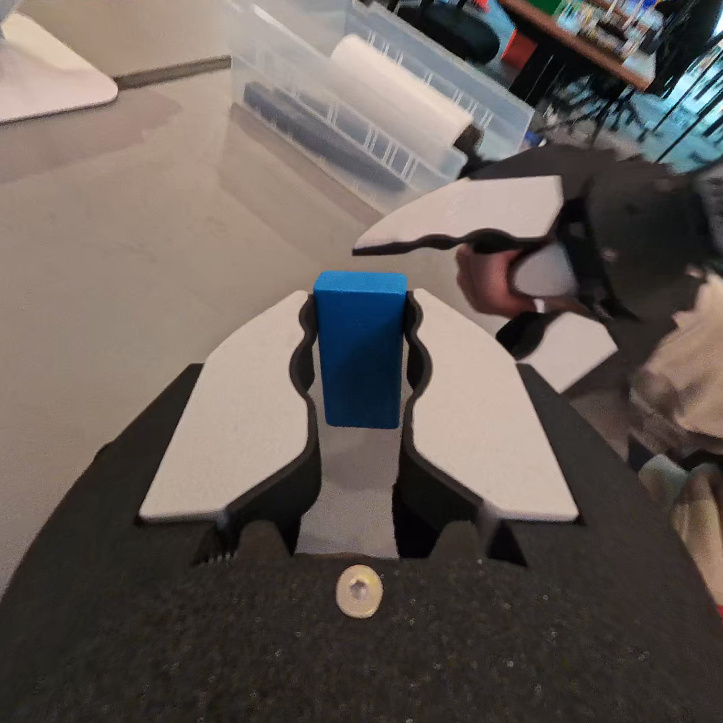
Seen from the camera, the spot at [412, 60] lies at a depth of 17.6 in.
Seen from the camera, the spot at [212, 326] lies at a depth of 10.4 in.
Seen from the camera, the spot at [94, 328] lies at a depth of 9.4 in.
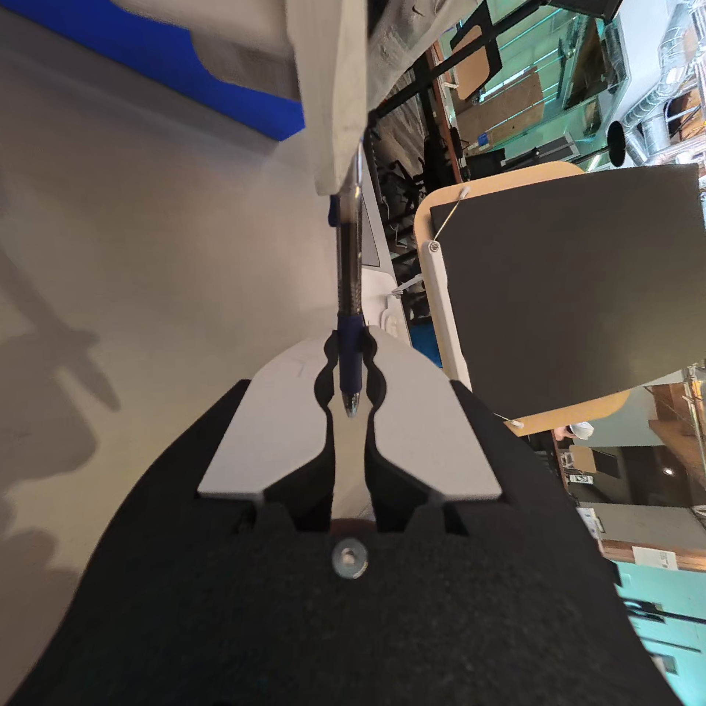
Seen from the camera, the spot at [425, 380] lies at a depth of 3.7 in.
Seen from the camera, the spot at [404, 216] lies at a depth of 104.5 in.
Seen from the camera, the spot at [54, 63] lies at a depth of 7.2 in.
